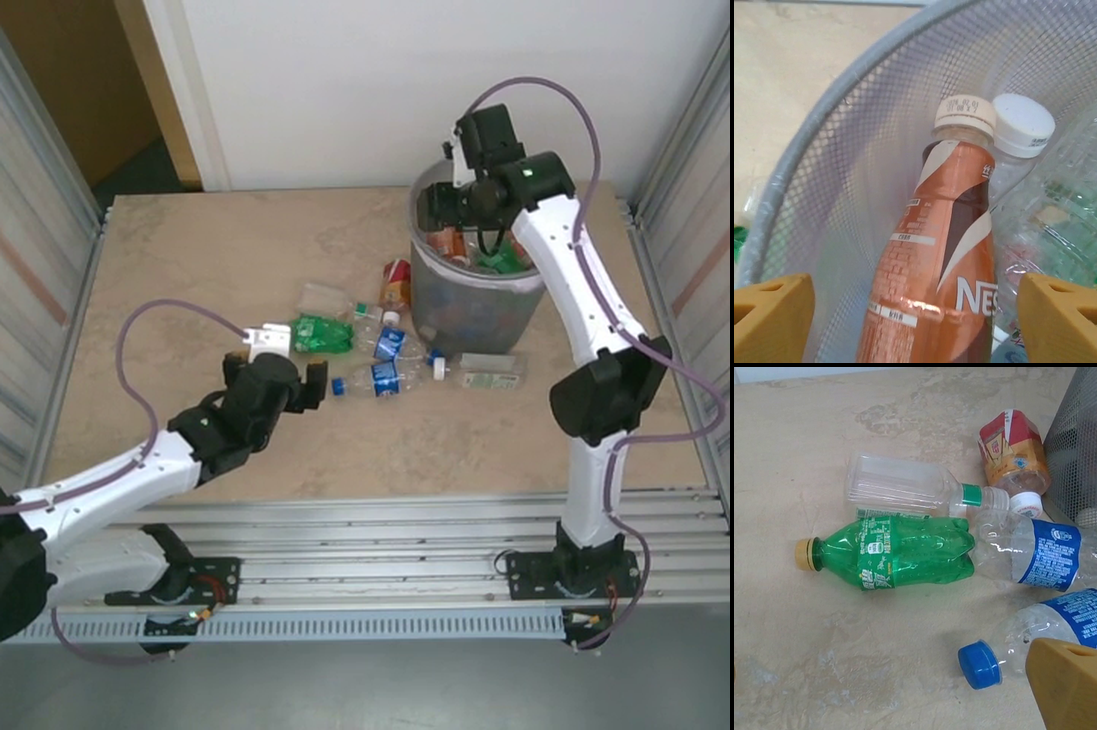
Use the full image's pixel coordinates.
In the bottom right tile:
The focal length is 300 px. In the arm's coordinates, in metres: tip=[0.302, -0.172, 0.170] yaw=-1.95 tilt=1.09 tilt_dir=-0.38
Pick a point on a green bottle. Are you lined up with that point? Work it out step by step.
Green bottle: at (900, 548)
Going straight down, the gripper lands at: (873, 716)
Gap right in the picture ≈ 0.022 m
Gap up in the picture ≈ 0.123 m
Picture right, in the arm's axes = (cos(yaw), sin(yaw)) = (cos(-1.95), sin(-1.95)) = (-0.370, -0.929)
Picture up, in the arm's axes = (-sin(yaw), cos(yaw)) = (0.929, -0.370)
Move = gap right · picture right + gap up · picture up = 0.022 · (-0.370, -0.929) + 0.123 · (0.929, -0.370) = (0.106, -0.066) m
Goal = tip + move = (0.302, -0.172) + (0.106, -0.066) = (0.408, -0.238) m
Distance to move = √(0.106² + (-0.066)²) = 0.125 m
Lined up (within 0.02 m)? 0.125 ≥ 0.02, so no
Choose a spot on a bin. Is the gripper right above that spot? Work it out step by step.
Bin: at (1089, 436)
Going straight down, the gripper lands at: (873, 716)
Gap right in the picture ≈ 0.187 m
Gap up in the picture ≈ 0.205 m
Picture right, in the arm's axes = (cos(yaw), sin(yaw)) = (cos(-1.95), sin(-1.95)) = (-0.370, -0.929)
Picture up, in the arm's axes = (-sin(yaw), cos(yaw)) = (0.929, -0.370)
Move = gap right · picture right + gap up · picture up = 0.187 · (-0.370, -0.929) + 0.205 · (0.929, -0.370) = (0.121, -0.250) m
Goal = tip + move = (0.302, -0.172) + (0.121, -0.250) = (0.423, -0.422) m
Distance to move = √(0.121² + (-0.250)²) = 0.278 m
Lined up (within 0.02 m)? 0.278 ≥ 0.02, so no
